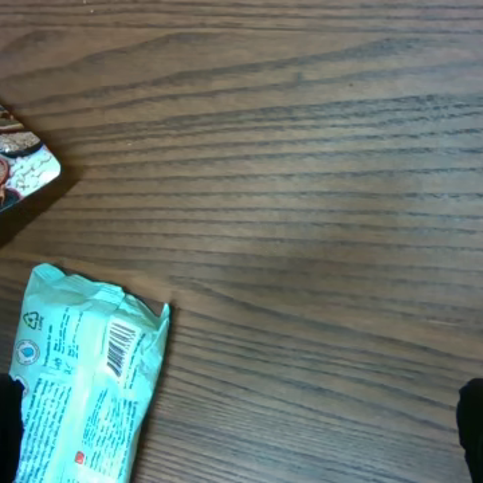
> Please report the distance between the lens and the pale green packet located at (89, 346).
about 20.8 cm
> What direction, left or right, puts the gripper in line with the pale green packet located at (89, 346)?
left
